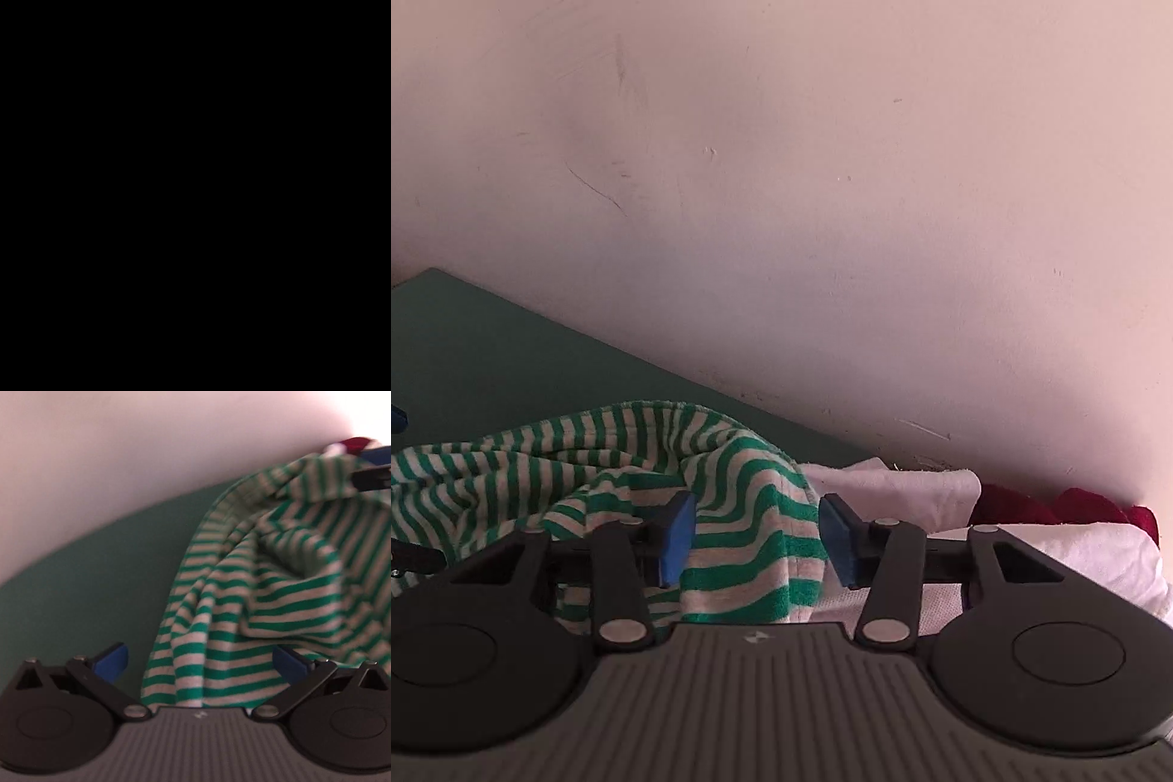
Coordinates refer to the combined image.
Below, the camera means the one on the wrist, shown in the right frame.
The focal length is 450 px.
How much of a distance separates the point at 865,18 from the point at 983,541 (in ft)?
0.854

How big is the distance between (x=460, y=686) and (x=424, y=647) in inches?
0.41

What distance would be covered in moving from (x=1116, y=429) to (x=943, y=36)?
29.0 cm

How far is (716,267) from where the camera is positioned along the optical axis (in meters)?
0.310

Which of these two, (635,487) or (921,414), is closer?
(635,487)

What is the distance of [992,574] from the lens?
0.224 feet

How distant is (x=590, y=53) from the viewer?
0.767 feet

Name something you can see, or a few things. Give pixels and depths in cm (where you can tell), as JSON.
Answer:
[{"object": "pale wall", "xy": [817, 210], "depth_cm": 26.5}, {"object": "striped garment", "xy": [751, 530]}]

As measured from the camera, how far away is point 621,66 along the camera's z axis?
23.7 centimetres

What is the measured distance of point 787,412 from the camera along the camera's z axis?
360mm

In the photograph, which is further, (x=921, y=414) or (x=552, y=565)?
(x=921, y=414)

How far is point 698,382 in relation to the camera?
0.372 meters

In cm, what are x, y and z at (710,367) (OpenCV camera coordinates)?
(-5.8, -1.8, 36.1)

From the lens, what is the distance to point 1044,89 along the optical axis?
0.173 metres

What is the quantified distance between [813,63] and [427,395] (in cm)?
35.5

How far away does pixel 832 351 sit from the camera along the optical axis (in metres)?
0.318

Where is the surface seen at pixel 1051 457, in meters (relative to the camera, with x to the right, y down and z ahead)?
(0.214, 0.052, 0.305)

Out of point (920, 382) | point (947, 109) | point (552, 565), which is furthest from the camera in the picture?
point (920, 382)
